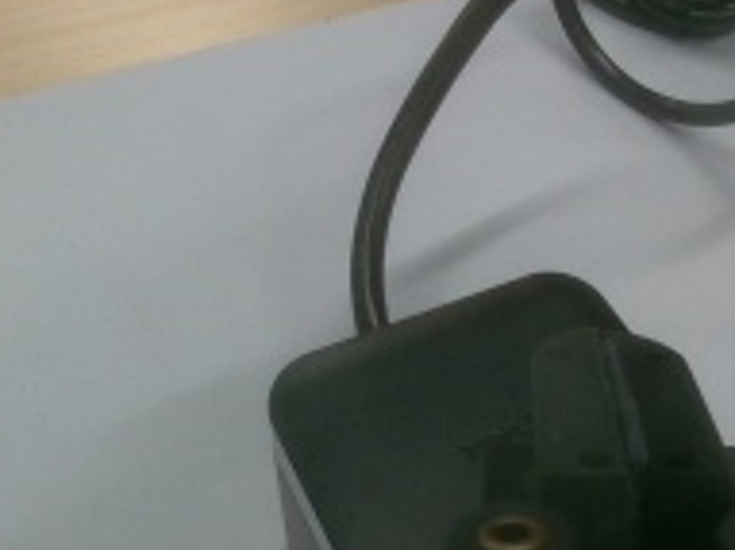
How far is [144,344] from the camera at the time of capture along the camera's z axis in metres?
0.199

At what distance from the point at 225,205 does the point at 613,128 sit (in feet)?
0.391

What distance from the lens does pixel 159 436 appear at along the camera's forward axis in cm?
18.4

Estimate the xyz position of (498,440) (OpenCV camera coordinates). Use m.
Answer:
(0.018, 0.023, 0.111)

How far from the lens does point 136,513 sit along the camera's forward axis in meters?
0.173

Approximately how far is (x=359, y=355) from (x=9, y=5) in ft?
0.784

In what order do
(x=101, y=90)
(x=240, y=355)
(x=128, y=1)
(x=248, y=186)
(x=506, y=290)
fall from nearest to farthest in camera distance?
1. (x=506, y=290)
2. (x=240, y=355)
3. (x=248, y=186)
4. (x=101, y=90)
5. (x=128, y=1)

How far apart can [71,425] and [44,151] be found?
85mm

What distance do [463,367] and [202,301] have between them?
0.313 ft

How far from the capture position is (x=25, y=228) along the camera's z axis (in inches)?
8.67

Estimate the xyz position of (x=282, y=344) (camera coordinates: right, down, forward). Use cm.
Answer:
(-1.9, 1.6, 20.0)

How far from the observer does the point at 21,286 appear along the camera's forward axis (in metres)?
0.209

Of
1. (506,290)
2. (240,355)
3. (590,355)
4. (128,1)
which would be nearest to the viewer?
(590,355)

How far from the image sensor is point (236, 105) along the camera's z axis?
0.828 ft

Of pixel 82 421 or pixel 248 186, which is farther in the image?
pixel 248 186

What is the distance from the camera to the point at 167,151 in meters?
0.240

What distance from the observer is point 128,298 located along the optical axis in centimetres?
20.8

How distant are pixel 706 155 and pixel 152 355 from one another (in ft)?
0.561

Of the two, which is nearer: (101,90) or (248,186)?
(248,186)

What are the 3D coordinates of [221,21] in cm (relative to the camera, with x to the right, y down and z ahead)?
(-4.9, -8.8, 31.3)

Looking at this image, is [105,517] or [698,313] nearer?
[105,517]

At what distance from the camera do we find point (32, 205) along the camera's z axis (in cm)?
22.5

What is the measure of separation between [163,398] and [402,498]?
9.0 centimetres
